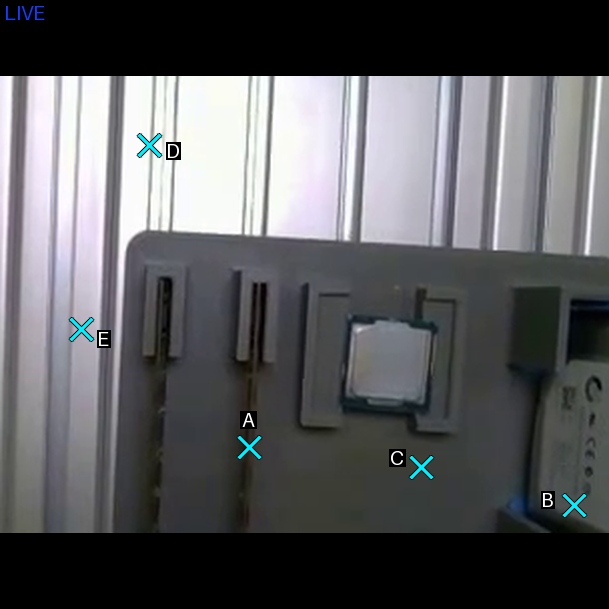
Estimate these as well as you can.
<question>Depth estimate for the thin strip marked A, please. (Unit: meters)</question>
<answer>0.318 m, roughly.</answer>
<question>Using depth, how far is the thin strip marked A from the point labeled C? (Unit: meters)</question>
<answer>Around 0.073 m, point to point.</answer>
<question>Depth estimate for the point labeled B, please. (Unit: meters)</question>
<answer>Somewhere near 0.307 m.</answer>
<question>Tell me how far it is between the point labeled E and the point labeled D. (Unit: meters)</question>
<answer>Close to 0.080 m.</answer>
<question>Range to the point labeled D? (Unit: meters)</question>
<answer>Estimated at 0.322 m.</answer>
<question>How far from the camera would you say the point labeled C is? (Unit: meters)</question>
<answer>Close to 0.335 m.</answer>
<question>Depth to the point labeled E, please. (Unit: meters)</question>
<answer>0.317 m, roughly.</answer>
